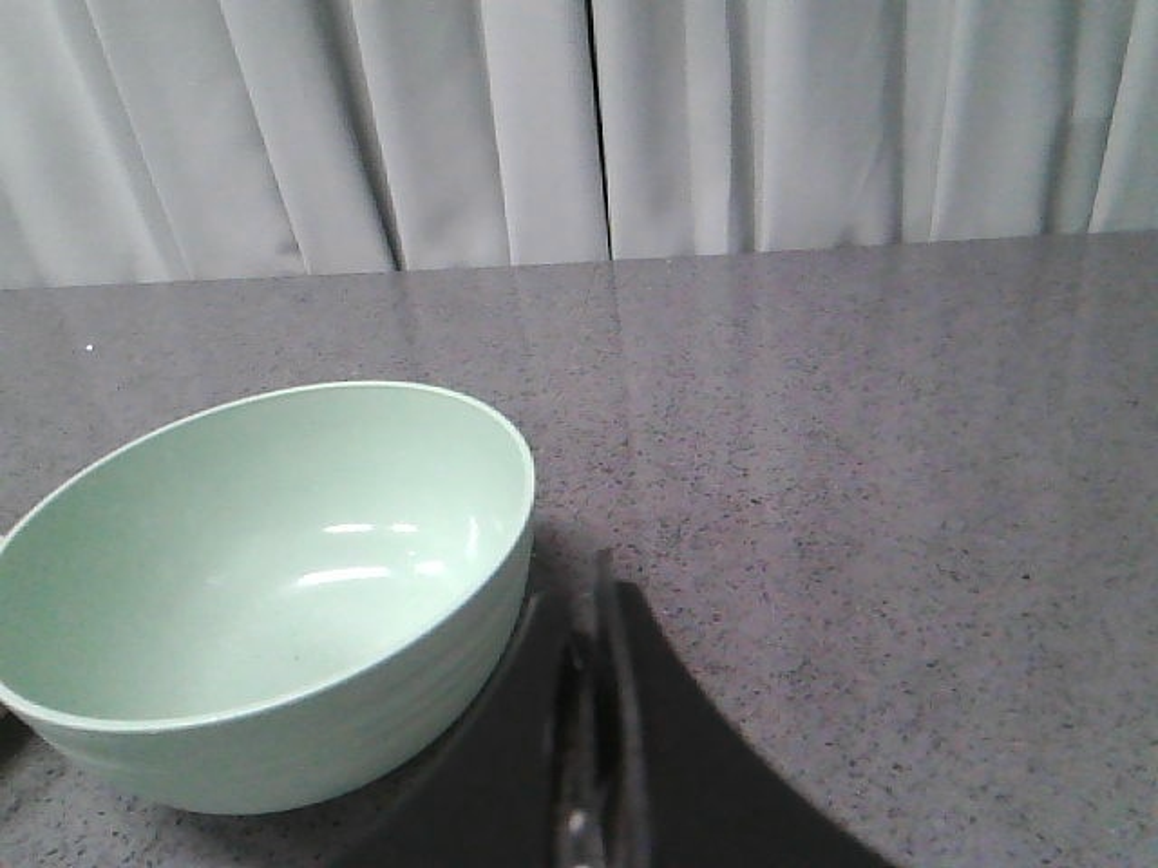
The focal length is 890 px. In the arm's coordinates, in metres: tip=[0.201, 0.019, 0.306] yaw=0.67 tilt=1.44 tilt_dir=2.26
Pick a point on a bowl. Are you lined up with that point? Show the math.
Bowl: at (256, 606)
Where the gripper would land if lowered straight down: below the image
Gap right in the image ≈ -0.170 m
Gap up in the image ≈ 0.224 m
Image right, in the arm's axes = (cos(yaw), sin(yaw)) = (cos(0.67), sin(0.67)) = (0.784, 0.621)
Image up, in the arm's axes = (-sin(yaw), cos(yaw)) = (-0.621, 0.784)
Move = gap right · image right + gap up · image up = -0.170 · (0.784, 0.621) + 0.224 · (-0.621, 0.784) = (-0.272, 0.070) m
Goal = tip + move = (0.201, 0.019) + (-0.272, 0.070) = (-0.071, 0.089) m
Length of the move = √((-0.272)² + 0.070²) = 0.281 m
Lined up (within 0.02 m)? 0.281 ≥ 0.02, so no
